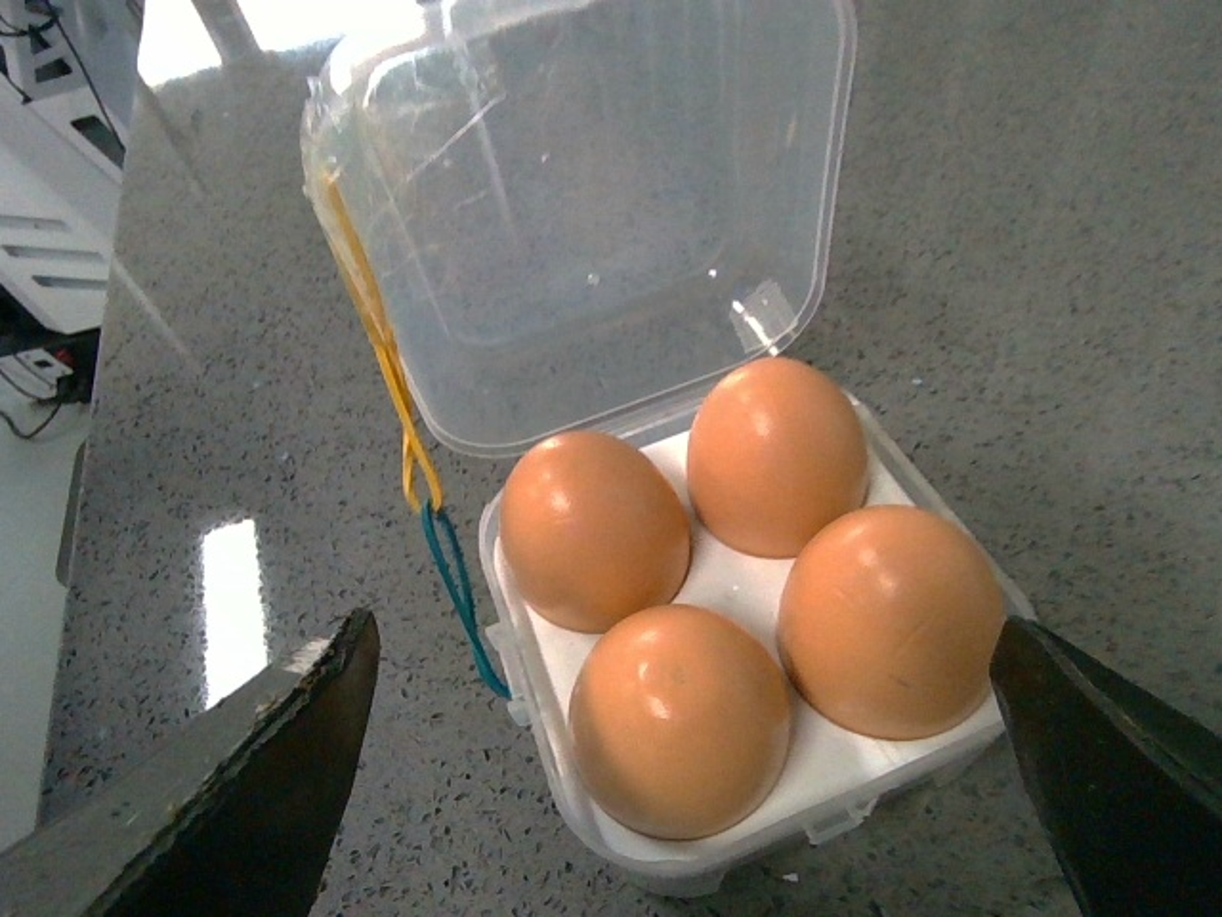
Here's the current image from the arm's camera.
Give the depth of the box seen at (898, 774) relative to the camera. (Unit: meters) Approximately 0.141 m
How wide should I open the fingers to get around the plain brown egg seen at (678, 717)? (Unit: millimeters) Approximately 41 mm
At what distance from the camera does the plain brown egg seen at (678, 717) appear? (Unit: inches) Approximately 5.1 in
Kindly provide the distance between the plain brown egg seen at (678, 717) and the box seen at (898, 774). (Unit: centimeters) Approximately 4.6 cm
